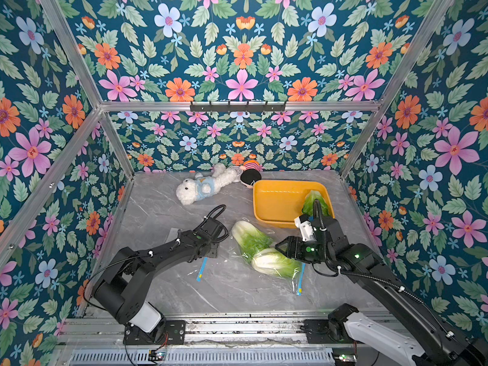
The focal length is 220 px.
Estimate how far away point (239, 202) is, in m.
1.10
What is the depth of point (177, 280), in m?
0.87
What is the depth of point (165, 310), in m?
0.81
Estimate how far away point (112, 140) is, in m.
1.07
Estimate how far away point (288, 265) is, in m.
0.82
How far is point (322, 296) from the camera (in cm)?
82.9
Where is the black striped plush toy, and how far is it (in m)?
(250, 173), 1.134 m
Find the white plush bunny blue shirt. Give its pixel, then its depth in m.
(188, 191), 1.040 m
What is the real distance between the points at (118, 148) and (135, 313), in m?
0.86
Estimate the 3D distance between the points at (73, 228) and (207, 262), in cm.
52.5
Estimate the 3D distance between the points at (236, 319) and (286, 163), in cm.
80.2
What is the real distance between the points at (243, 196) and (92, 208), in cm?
68.1
